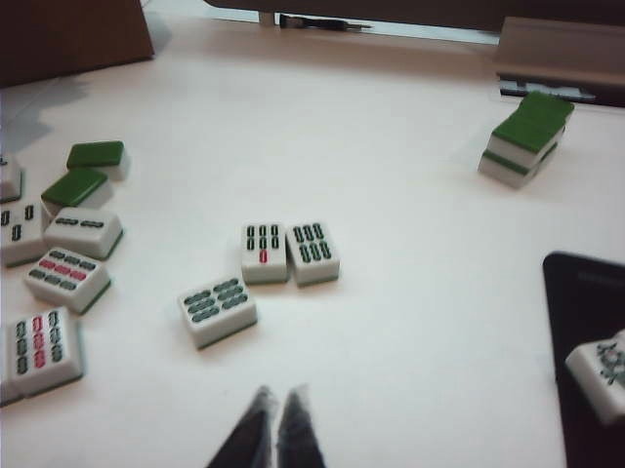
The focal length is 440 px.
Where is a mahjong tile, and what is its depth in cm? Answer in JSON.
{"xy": [220, 307], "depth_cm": 29.5}
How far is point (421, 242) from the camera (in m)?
0.369
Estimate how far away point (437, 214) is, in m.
0.393
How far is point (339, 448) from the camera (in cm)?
25.2
